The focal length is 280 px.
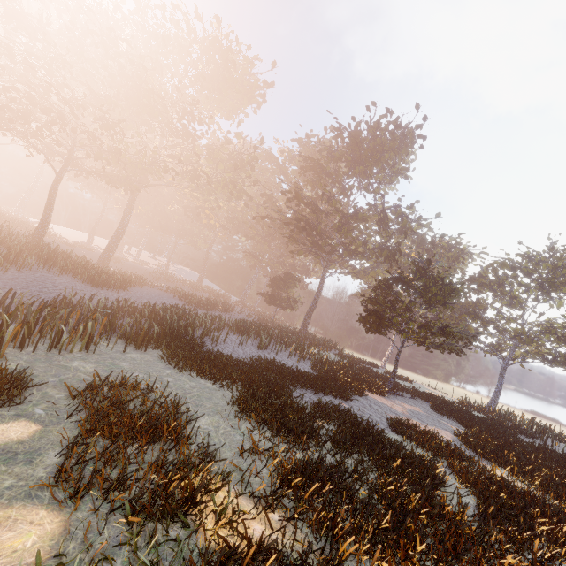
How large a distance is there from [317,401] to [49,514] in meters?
8.28

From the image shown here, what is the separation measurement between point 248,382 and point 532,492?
1009 centimetres

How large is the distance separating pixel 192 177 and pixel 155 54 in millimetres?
13007

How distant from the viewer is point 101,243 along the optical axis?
233 ft

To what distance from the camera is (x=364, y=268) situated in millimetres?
35938

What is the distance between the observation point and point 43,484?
3689 mm

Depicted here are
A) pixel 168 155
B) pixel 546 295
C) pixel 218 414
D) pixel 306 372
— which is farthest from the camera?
pixel 168 155

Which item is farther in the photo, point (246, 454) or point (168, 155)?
point (168, 155)

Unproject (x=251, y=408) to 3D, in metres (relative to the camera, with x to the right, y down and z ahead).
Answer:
(-0.90, 3.61, 8.16)

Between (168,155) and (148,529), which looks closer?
(148,529)

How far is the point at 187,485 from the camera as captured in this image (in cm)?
446

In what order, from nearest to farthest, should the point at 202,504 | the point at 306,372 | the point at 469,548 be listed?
the point at 202,504 → the point at 469,548 → the point at 306,372

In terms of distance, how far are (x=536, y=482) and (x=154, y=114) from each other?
38363 millimetres

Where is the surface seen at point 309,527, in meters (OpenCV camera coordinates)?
(0.44, 3.95, 4.57)

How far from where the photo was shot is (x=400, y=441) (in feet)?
32.6

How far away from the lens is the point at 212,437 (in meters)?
6.33

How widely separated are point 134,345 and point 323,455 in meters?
8.90

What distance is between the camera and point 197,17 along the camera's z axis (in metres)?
32.4

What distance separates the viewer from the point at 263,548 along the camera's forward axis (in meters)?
3.54

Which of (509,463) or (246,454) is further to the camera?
(509,463)

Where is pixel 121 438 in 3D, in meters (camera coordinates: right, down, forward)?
(-2.78, 2.68, 4.88)

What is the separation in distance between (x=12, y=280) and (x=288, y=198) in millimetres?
21166

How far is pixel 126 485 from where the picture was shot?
13.9 ft
